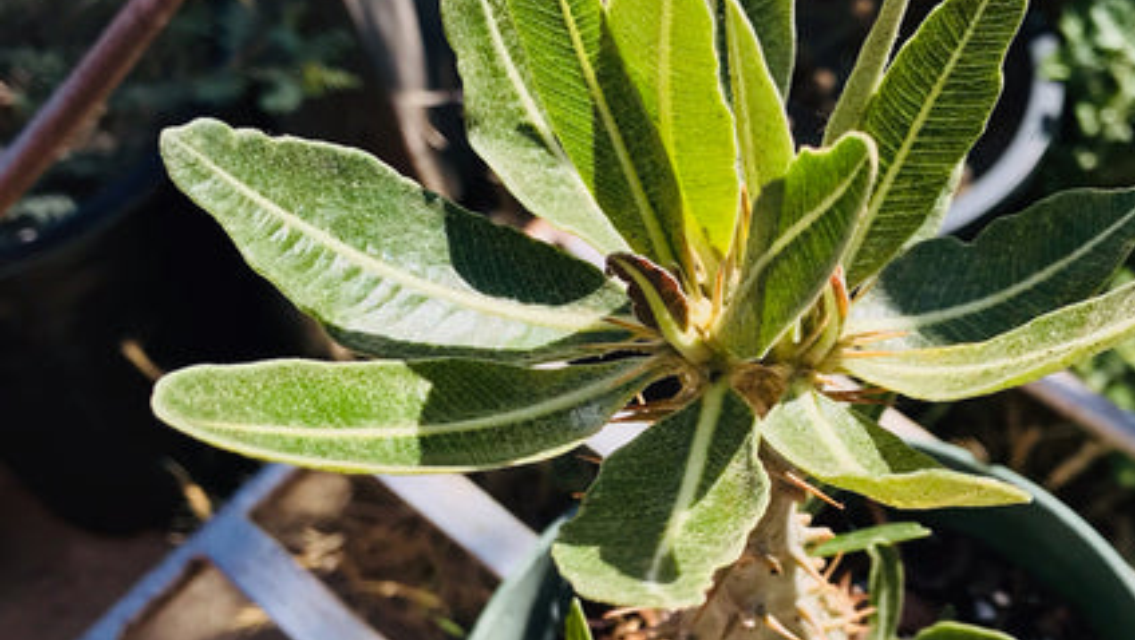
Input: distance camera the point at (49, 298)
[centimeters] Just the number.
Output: 77.2
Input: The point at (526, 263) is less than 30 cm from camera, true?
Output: no
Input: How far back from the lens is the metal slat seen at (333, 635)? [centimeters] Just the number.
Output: 60.0
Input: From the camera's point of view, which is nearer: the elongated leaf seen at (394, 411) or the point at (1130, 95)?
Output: elongated leaf seen at (394, 411)
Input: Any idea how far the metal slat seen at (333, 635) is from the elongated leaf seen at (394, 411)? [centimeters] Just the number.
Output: 26.3
